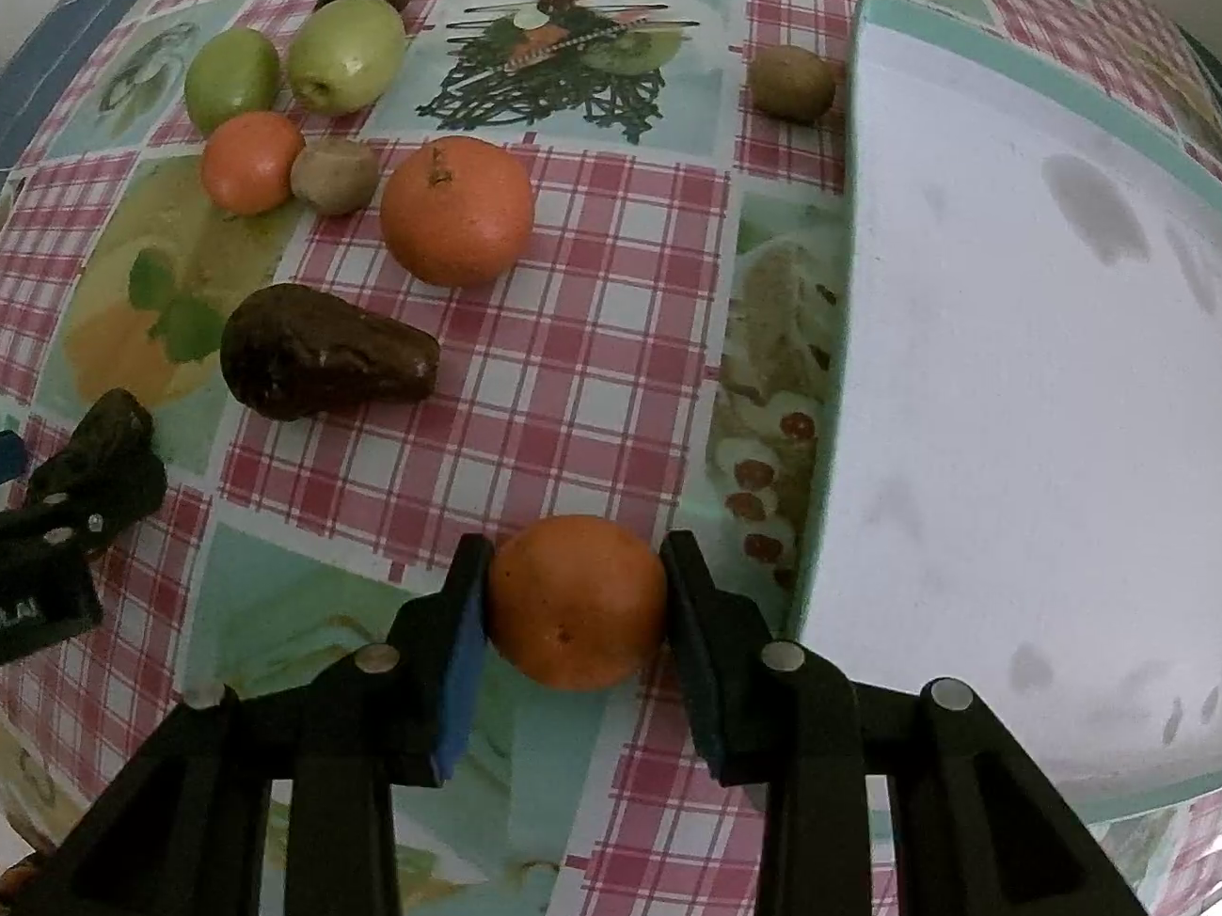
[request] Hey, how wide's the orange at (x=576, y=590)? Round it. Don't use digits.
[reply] three centimetres
